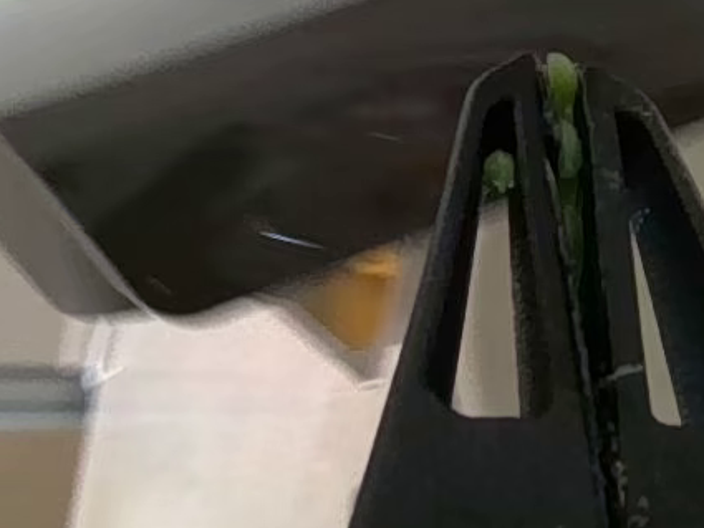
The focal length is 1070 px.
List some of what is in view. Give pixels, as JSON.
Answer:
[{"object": "lid", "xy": [388, 42]}]

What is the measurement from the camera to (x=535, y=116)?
0.393ft

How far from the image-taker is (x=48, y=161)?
6.53 inches

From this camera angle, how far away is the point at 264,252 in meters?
0.169

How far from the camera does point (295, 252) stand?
6.70 inches

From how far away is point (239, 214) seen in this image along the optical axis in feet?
0.555
